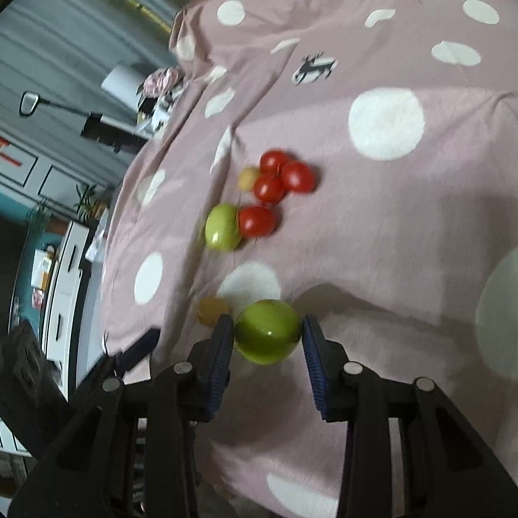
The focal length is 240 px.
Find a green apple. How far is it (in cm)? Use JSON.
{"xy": [267, 337], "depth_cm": 10.4}
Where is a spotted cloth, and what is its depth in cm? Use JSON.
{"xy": [407, 247], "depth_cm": 13.6}
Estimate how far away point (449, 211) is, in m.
0.12
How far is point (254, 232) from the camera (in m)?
0.20
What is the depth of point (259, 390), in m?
0.16
